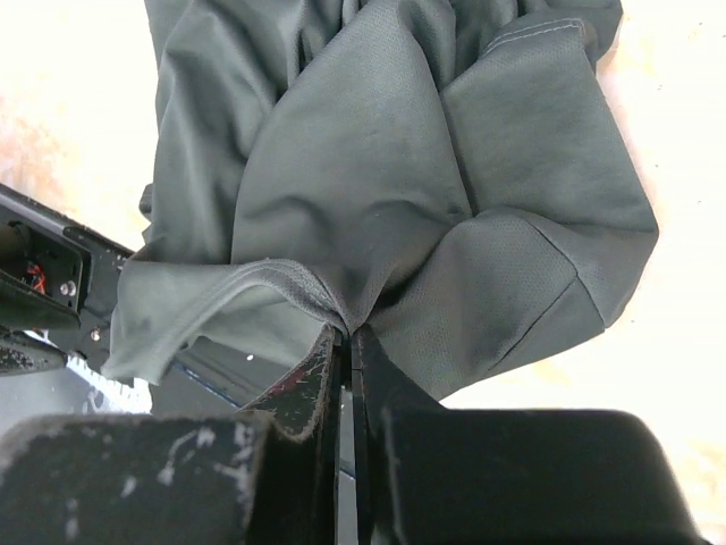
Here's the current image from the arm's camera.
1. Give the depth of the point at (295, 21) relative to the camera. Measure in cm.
23.0 centimetres from the camera.
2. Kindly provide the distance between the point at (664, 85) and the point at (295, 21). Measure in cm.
Roughly 17.9 centimetres in a straight line.
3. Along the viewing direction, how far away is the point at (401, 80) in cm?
20.6 centimetres, roughly.
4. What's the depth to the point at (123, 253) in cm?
Its depth is about 37.6 centimetres.
